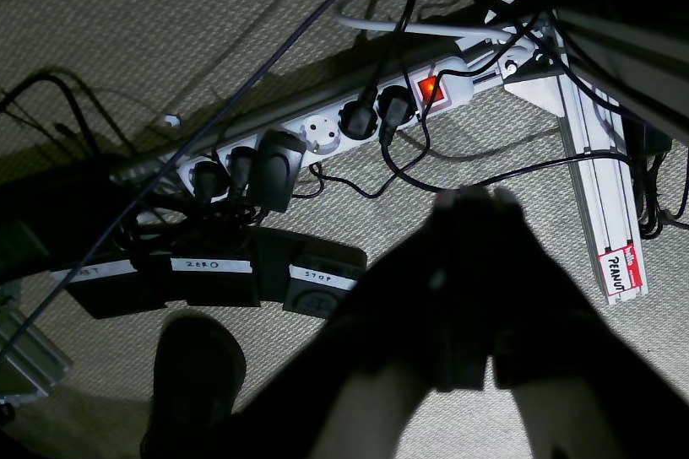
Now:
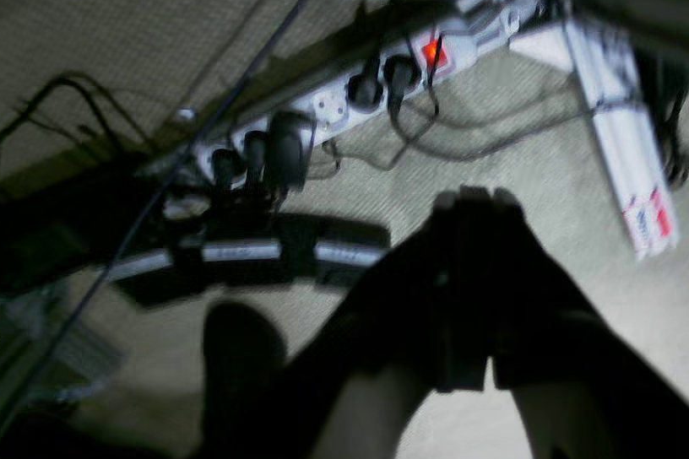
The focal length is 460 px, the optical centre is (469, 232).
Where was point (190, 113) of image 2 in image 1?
[175, 120]
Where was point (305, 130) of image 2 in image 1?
[294, 151]
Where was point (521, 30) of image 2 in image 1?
[517, 74]
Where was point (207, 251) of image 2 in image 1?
[176, 261]
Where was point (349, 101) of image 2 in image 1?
[342, 126]
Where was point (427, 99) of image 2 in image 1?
[419, 131]
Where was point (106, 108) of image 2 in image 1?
[87, 107]
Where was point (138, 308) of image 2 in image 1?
[92, 315]
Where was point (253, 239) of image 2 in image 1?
[227, 254]
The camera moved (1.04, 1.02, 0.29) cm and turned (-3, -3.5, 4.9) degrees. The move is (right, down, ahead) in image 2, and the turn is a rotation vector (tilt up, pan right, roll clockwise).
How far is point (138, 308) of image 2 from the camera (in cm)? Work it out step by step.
In image 1: (92, 315)
Lens distortion: small
With the camera's turn undone = (92, 315) rotated by (3, 3.5, -4.9) degrees = (147, 316)
Shift in x = 147 - 138 = 9 px, too small to triangulate
Estimated depth ~ 61.1 cm
